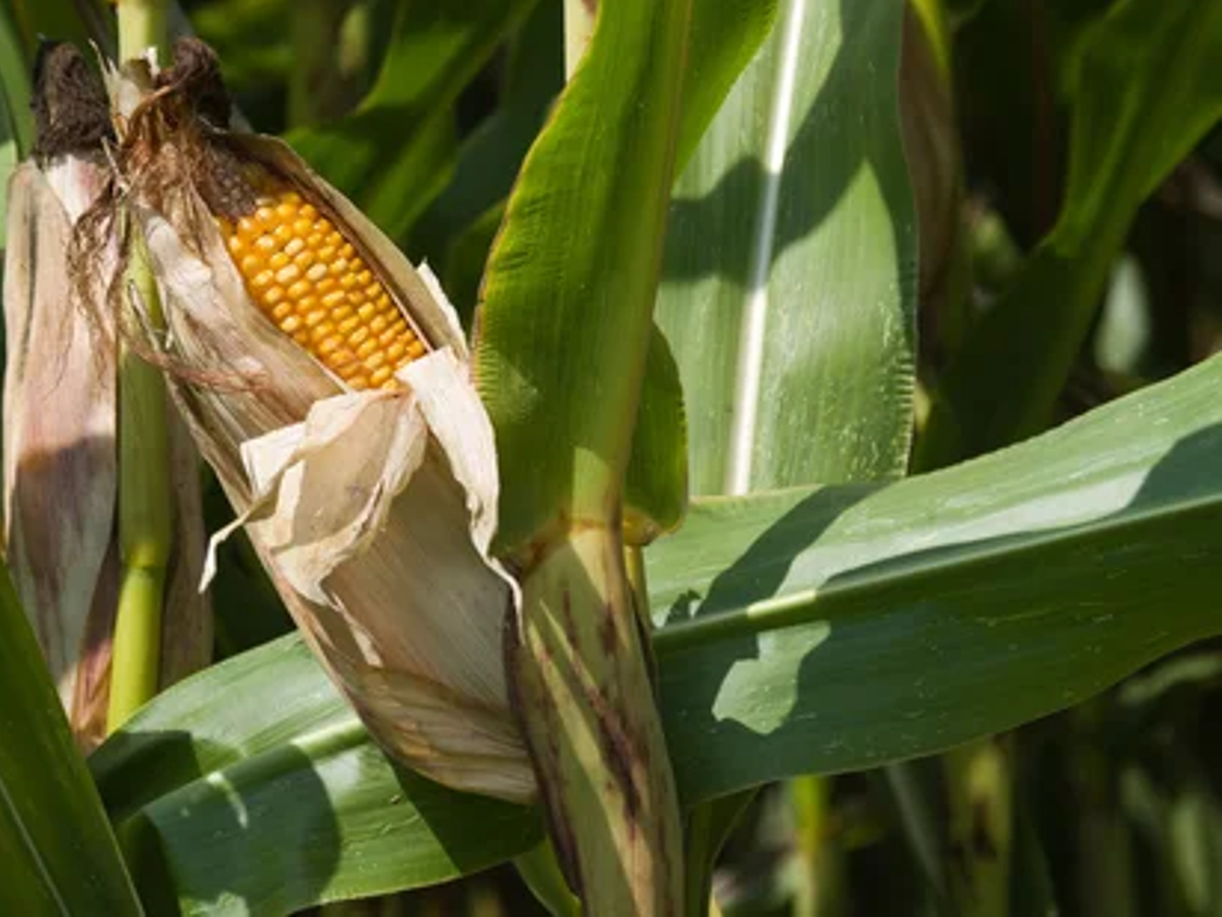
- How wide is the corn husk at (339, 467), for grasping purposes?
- 7.9 centimeters
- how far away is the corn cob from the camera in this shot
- 88.5 centimeters
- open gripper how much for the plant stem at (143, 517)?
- 1.6 centimeters
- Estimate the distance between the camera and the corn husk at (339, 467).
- 85.3 centimeters
